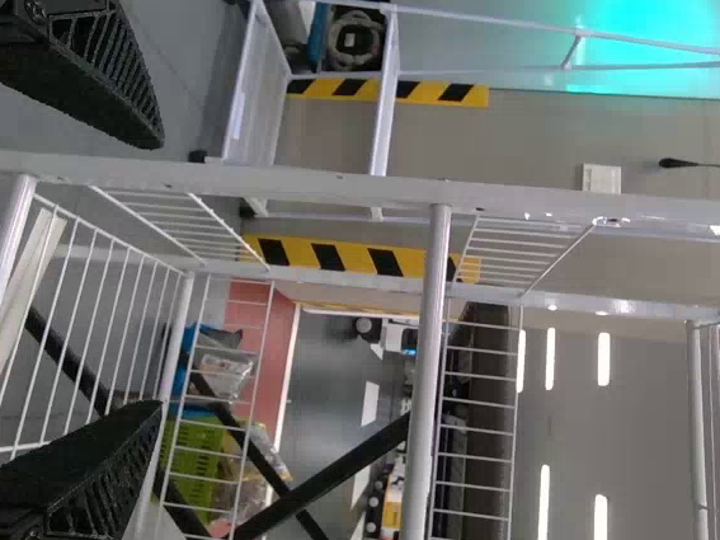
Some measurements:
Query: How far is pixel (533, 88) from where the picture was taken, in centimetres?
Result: around 171.0 cm
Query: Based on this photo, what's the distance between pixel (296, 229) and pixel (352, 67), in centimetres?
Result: around 65.0 cm
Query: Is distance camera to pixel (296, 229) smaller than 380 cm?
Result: yep
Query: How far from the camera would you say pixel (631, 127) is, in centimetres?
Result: around 162.7 cm
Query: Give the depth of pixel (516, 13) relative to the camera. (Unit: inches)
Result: around 71.7 in
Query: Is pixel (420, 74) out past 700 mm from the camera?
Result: yep
